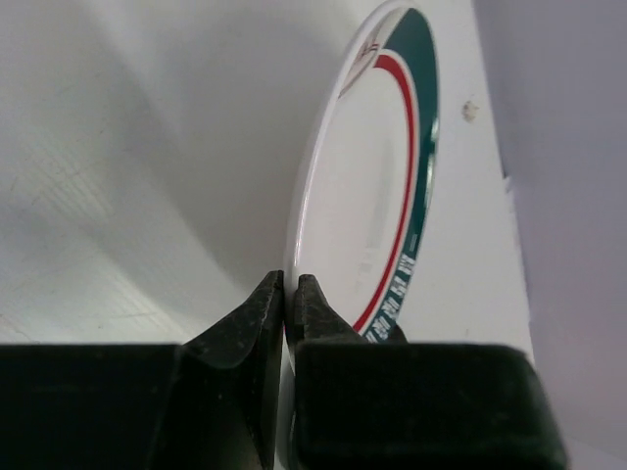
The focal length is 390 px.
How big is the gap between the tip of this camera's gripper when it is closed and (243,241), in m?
0.09

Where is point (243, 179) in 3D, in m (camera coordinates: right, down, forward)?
(-0.036, -0.034, 0.224)

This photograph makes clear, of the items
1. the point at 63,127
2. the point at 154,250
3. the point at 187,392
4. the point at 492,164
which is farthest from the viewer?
the point at 492,164

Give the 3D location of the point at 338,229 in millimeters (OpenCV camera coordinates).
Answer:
(16, -5, 191)

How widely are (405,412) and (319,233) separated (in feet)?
0.49

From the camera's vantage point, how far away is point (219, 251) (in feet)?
0.72

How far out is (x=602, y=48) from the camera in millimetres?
372

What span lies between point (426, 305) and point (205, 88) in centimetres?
30.4

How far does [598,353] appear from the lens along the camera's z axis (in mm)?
667

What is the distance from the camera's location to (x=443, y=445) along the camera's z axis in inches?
1.13

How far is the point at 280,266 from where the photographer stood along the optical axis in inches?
9.93

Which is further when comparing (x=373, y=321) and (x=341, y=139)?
(x=373, y=321)

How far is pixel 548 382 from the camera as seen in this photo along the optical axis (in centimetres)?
81.1

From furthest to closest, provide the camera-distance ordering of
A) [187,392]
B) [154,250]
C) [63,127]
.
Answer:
1. [154,250]
2. [63,127]
3. [187,392]

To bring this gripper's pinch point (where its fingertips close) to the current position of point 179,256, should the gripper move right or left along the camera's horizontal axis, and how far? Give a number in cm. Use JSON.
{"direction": "left", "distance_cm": 6.1}

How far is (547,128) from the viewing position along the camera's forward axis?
459 mm

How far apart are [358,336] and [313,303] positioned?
0.081 feet

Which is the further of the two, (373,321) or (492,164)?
(492,164)

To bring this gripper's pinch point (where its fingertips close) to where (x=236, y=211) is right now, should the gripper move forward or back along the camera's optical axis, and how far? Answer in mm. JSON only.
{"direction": "forward", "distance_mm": 74}

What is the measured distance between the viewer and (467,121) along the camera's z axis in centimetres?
40.8

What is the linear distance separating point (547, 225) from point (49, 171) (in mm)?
607

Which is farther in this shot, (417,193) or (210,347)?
(417,193)

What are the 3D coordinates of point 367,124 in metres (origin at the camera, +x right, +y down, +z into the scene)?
(0.030, -0.055, 0.187)

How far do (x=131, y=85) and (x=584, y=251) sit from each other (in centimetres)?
61.2

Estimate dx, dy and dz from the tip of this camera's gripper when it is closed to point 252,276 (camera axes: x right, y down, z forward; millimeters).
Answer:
(-28, 7, 88)

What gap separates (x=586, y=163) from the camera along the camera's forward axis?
1.506ft

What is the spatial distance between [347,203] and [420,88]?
8.6 cm
